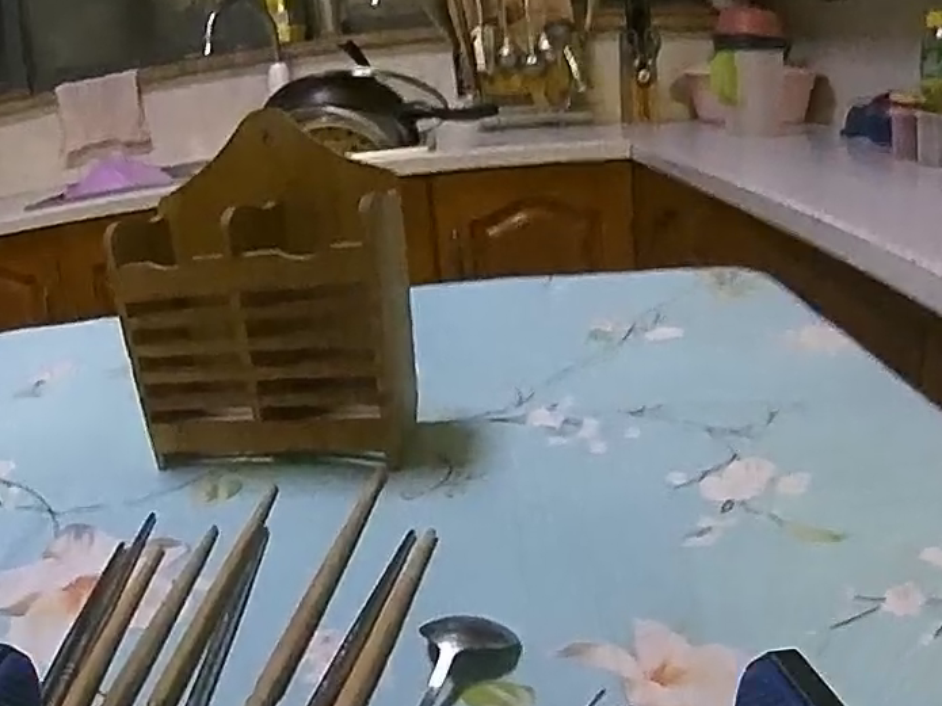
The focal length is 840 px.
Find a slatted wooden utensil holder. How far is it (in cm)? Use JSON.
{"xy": [264, 283], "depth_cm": 38.9}
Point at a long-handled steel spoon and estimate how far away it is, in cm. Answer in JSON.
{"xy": [468, 651], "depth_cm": 27.6}
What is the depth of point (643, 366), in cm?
48.8
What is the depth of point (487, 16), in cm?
188.3
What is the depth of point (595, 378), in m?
0.483
